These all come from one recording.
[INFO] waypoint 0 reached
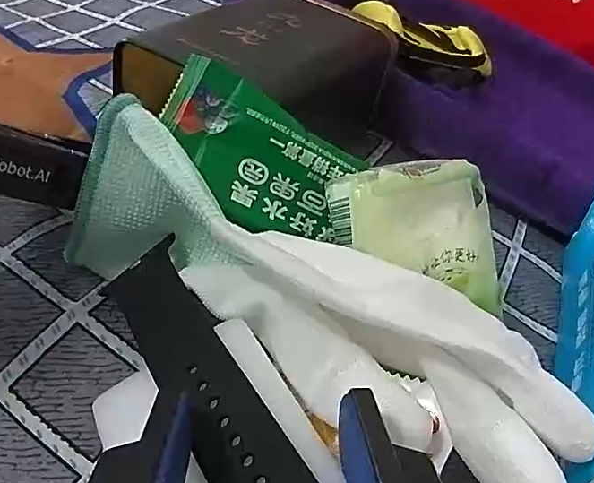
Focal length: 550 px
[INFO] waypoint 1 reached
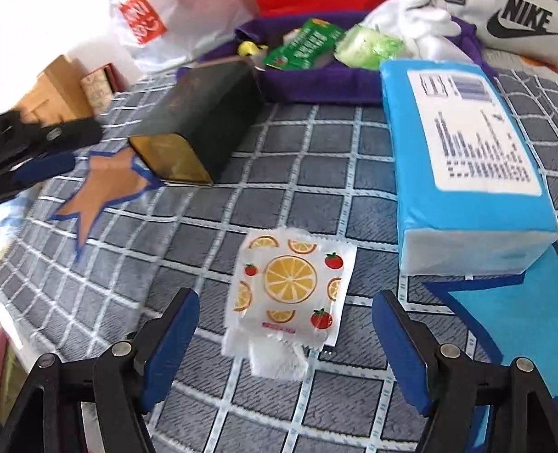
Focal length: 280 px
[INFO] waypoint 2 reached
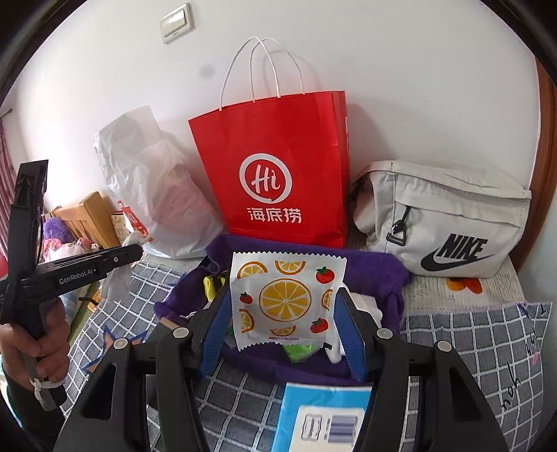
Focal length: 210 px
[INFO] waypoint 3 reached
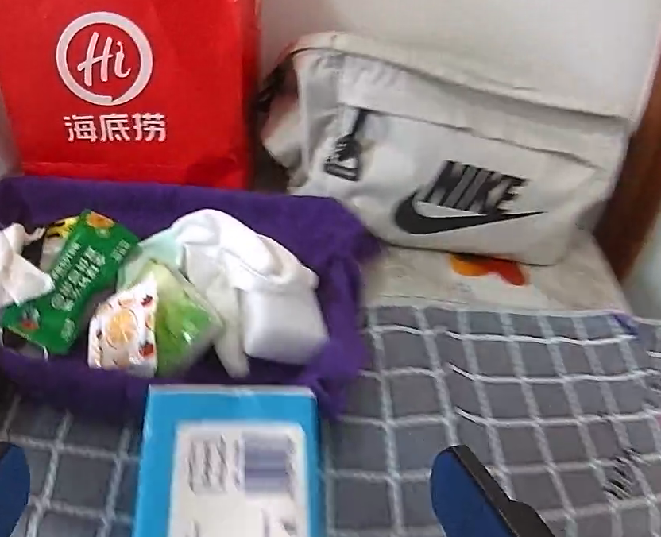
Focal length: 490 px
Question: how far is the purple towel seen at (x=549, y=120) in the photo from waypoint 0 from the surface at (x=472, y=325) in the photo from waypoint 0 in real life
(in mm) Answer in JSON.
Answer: {"value_mm": 279}

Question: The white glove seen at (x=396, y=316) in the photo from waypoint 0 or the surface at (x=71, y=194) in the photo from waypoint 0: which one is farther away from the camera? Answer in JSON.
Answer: {"value": "surface at (x=71, y=194) in the photo from waypoint 0"}

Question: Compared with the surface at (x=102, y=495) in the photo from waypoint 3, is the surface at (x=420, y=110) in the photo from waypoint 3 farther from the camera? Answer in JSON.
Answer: {"value": true}

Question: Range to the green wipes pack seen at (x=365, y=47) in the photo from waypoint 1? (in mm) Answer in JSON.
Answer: {"value_mm": 241}

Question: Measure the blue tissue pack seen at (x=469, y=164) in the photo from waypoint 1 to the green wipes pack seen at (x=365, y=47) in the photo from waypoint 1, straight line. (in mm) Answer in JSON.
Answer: {"value_mm": 200}

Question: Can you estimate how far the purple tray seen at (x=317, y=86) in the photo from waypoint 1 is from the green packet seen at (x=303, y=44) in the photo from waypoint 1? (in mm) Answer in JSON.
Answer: {"value_mm": 103}

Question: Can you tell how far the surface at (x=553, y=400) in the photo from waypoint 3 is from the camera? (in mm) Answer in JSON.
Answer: {"value_mm": 350}

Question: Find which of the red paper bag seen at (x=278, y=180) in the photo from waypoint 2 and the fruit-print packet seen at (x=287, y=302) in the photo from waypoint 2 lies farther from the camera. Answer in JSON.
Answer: {"value": "red paper bag"}

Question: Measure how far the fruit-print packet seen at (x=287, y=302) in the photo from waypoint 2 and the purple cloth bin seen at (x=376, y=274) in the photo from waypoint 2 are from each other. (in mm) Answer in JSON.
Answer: {"value_mm": 243}

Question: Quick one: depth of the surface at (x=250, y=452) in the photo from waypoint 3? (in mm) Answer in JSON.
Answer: {"value_mm": 222}

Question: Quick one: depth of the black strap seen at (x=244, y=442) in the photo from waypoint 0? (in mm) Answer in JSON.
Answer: {"value_mm": 115}

